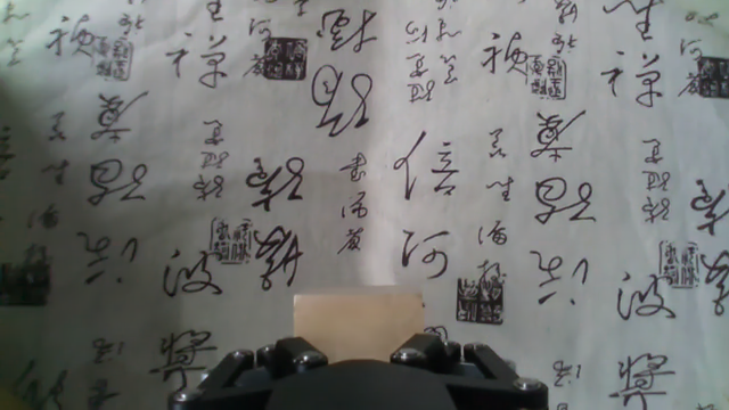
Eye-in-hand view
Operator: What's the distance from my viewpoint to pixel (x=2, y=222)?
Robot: 35 centimeters
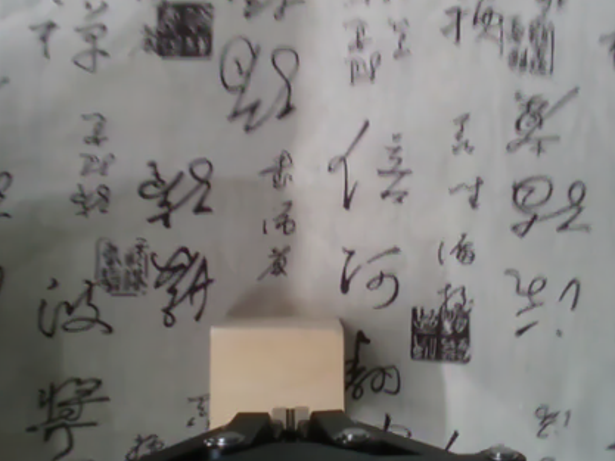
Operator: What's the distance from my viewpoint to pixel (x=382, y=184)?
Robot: 36 centimeters
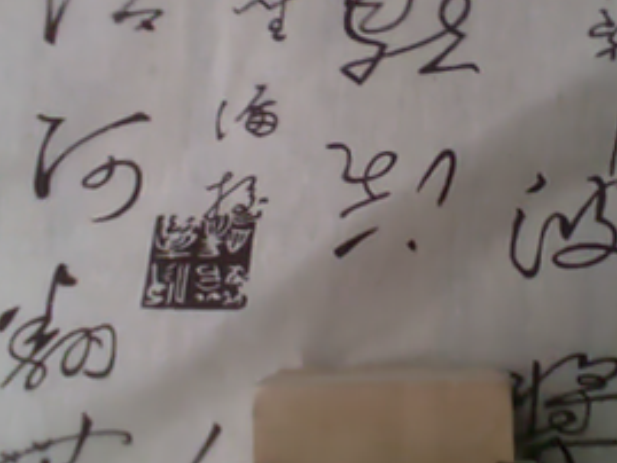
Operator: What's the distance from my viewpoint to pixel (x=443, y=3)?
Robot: 31 centimeters
